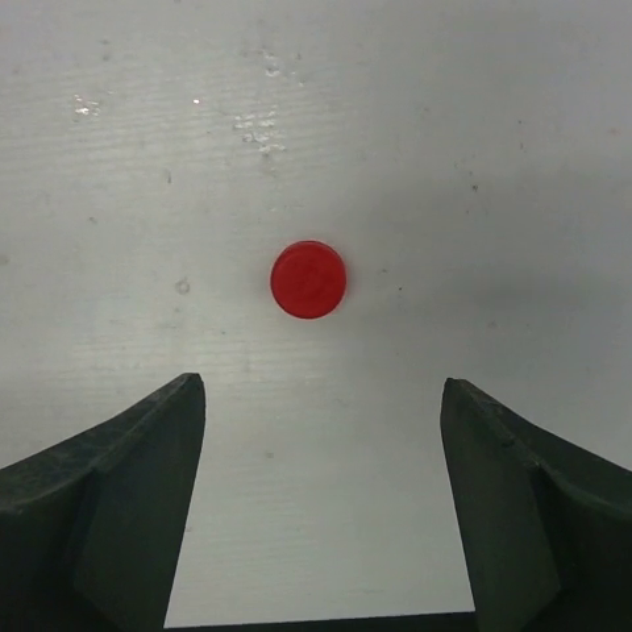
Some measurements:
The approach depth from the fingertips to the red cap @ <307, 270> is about 8.5 centimetres.
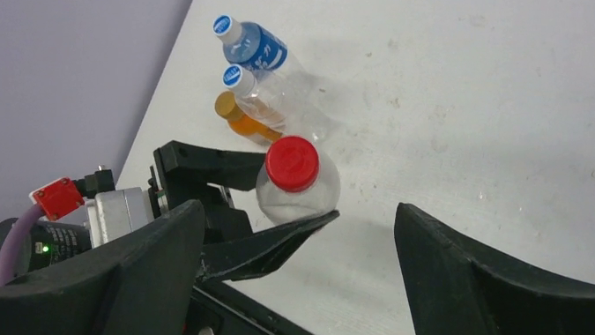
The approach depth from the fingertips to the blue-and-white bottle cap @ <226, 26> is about 34.0 centimetres.
